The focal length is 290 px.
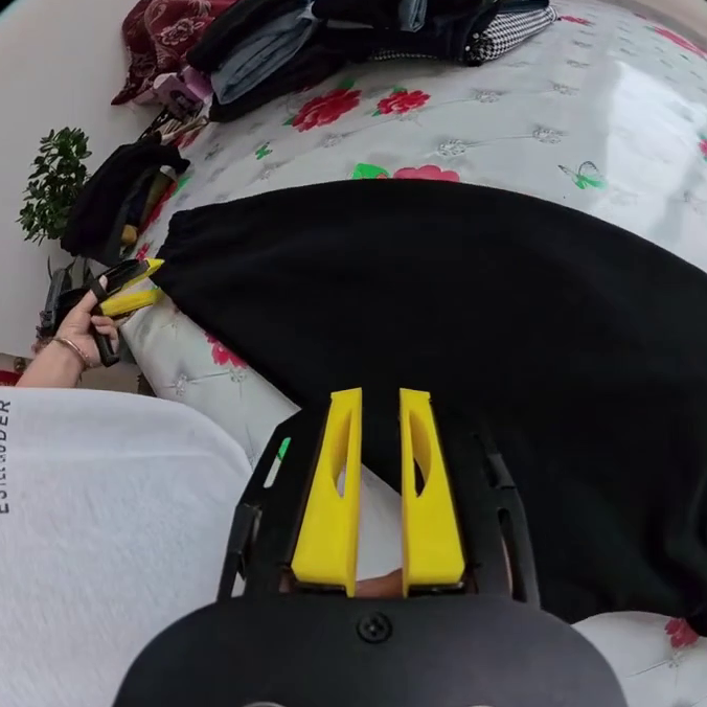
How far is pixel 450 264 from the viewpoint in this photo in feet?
0.91

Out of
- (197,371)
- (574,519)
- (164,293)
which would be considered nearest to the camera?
(574,519)

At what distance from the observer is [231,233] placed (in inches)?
17.79

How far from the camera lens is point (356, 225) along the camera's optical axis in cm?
34.8

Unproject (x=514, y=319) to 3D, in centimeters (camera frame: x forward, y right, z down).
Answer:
(23.7, 14.1, -3.4)

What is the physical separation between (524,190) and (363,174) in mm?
220

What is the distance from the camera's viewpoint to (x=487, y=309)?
9.86 inches

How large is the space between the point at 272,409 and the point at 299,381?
5.3cm

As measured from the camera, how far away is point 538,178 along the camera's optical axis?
0.911ft

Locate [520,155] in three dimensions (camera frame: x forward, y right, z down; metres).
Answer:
(0.295, 0.205, -0.260)

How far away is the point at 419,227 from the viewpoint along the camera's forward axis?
30.7 cm

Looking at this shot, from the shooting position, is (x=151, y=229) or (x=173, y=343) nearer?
(x=173, y=343)

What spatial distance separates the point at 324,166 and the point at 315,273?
0.736 feet

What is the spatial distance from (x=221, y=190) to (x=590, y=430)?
749 millimetres

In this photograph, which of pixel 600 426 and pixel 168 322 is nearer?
pixel 600 426

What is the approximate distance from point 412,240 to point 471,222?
0.07 m

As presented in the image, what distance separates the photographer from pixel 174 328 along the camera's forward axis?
0.49m

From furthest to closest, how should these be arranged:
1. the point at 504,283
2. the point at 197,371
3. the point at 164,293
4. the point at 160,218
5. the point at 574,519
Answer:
the point at 160,218 → the point at 164,293 → the point at 197,371 → the point at 504,283 → the point at 574,519

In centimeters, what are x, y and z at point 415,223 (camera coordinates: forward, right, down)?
(31.2, 6.8, -14.7)

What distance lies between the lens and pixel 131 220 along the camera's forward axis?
2.294ft

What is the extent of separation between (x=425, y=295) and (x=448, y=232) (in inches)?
3.02

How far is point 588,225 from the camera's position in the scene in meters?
0.22

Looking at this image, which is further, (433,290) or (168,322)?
(168,322)
